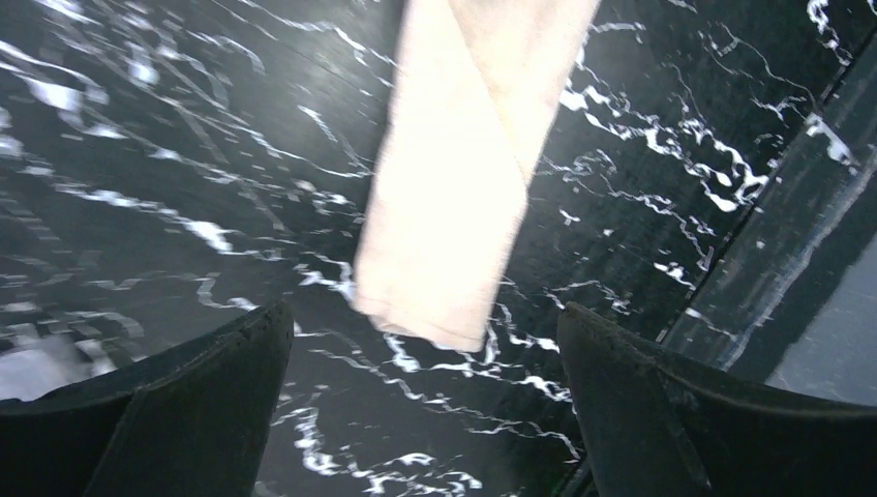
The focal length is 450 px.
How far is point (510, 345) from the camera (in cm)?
34.7
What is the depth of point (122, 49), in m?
0.250
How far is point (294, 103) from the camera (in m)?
0.273
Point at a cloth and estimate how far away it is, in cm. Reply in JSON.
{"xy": [485, 52], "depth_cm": 25.3}
